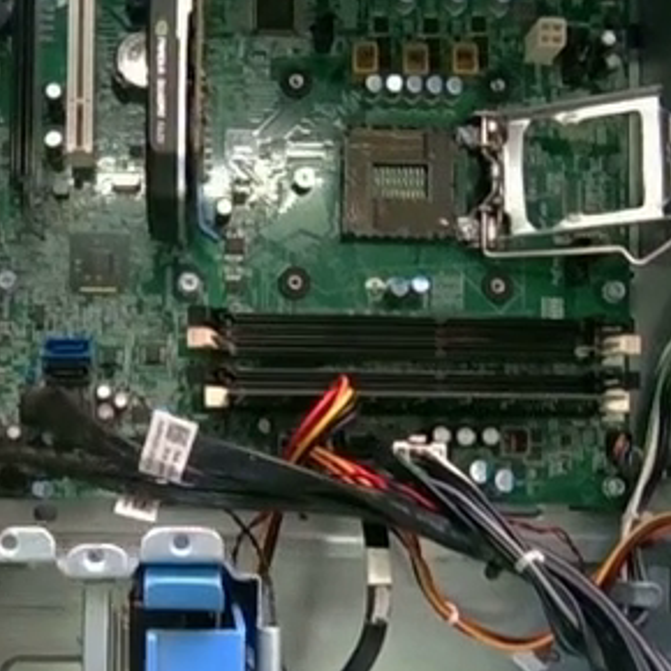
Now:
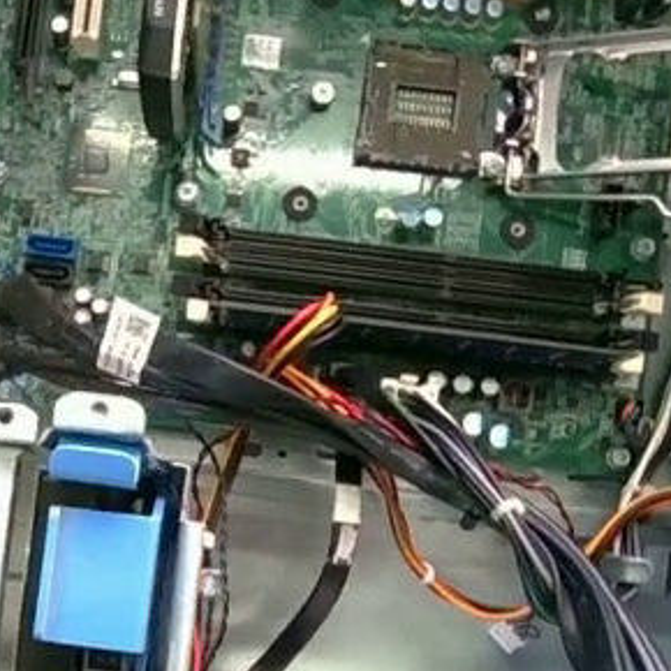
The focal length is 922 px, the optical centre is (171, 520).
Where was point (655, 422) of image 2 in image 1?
[644, 451]
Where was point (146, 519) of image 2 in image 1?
[232, 633]
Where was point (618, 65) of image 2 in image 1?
[573, 127]
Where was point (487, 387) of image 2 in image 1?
[488, 437]
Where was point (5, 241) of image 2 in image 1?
[22, 346]
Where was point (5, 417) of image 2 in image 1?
[96, 557]
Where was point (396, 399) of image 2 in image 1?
[409, 461]
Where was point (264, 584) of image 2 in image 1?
[299, 638]
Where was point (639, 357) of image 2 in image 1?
[625, 397]
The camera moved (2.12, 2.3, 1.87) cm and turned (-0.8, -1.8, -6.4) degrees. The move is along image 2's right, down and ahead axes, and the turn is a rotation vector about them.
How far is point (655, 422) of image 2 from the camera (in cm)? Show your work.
Match in image 1: (644, 451)
Lens distortion: small
With the camera's turn undone = (644, 451) rotated by (0.8, 1.8, 6.4) degrees = (687, 493)
Shift in y = 493 - 422 = 71 px
Pixels from centre = 493 - 520 = -27 px
Depth = (focal length * move down - pixels from centre * move ahead) / shift = (922 * 2.3 - (-27) * 1.87) / 71 = (2120.6 - (-50.49)) / 71 = 2171.09 / 71 = 30.6 cm
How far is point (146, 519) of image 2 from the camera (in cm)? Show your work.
Match in image 1: (232, 633)
Lens distortion: small
With the camera's turn undone = (232, 633) rotated by (0.8, 1.8, 6.4) degrees = (249, 628)
Shift in y = 628 - 519 = 109 px
Pixels from centre = 628 - 520 = 108 px
Depth = (focal length * move down - pixels from centre * move ahead) / shift = (922 * 2.3 - 108 * 1.87) / 109 = (2120.6 - 201.96) / 109 = 1918.64 / 109 = 17.6 cm
